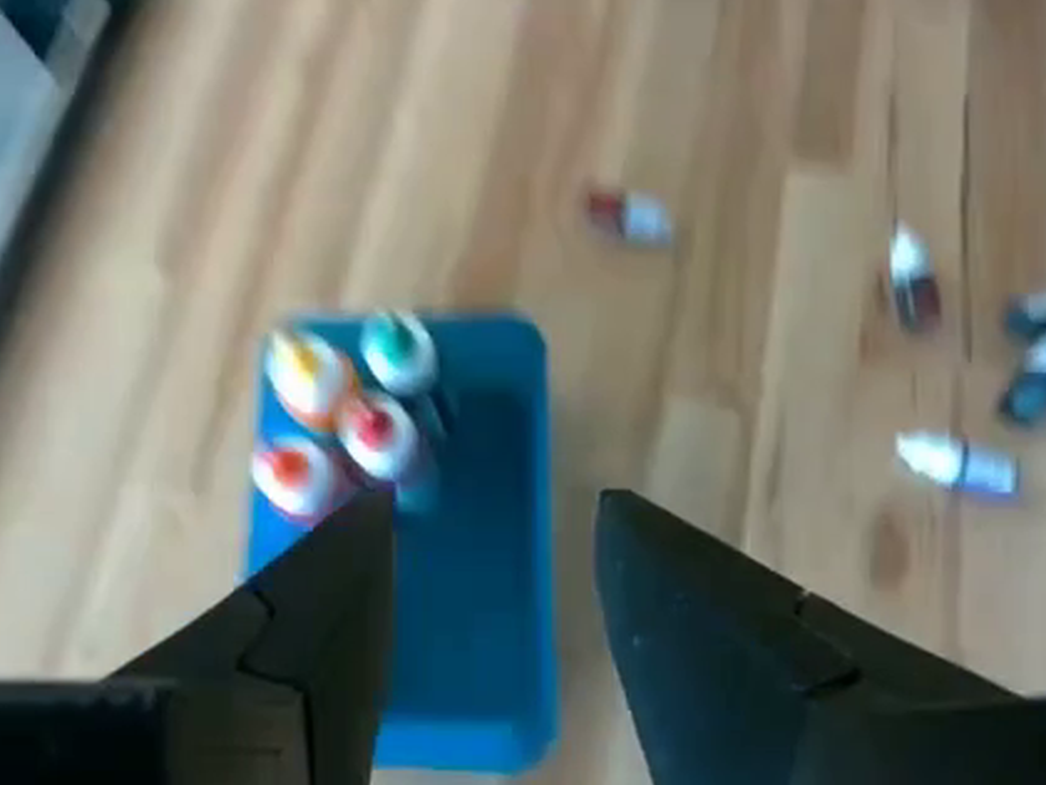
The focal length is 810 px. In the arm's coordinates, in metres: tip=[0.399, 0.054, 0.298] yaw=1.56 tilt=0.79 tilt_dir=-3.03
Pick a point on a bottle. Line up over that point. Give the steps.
Bottle: pixel (915, 286)
Spot straight below the gripper: (534, 689)
Gap right in the picture ≈ 0.196 m
Gap up in the picture ≈ 0.182 m
Picture right, in the arm's axes = (cos(yaw), sin(yaw)) = (cos(1.56), sin(1.56)) = (0.011, 1.000)
Picture up, in the arm's axes = (-sin(yaw), cos(yaw)) = (-1.000, 0.011)
Move = gap right × picture right + gap up × picture up = 0.196 × (0.011, 1.000) + 0.182 × (-1.000, 0.011) = (-0.180, 0.198) m
Target = tip + move = (0.399, 0.054) + (-0.180, 0.198) = (0.219, 0.252) m
Distance to move = √((-0.180)² + 0.198²) = 0.268 m
Lined up already (within 0.02 m)? 0.268 ≥ 0.02, so no
